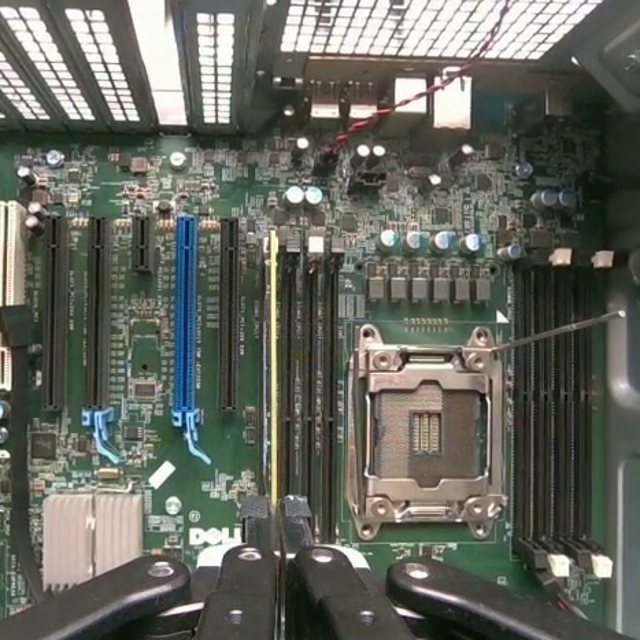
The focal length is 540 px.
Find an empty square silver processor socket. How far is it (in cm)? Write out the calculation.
Pixel: (424, 432)
Endpoints: (426, 346), (426, 521)
Size in pixels = 521 − 346 = 175 px
True size ≈ 8.3 cm
Distance from the camera = focal length × true size / size in pixels = 540 × 8.3 / 175 = 25.6 cm
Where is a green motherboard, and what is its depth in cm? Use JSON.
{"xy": [133, 410], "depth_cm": 25.7}
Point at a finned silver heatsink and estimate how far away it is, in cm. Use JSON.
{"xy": [92, 533], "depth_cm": 24.7}
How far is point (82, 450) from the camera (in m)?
0.254
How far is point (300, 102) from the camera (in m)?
0.256
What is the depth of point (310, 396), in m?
0.257
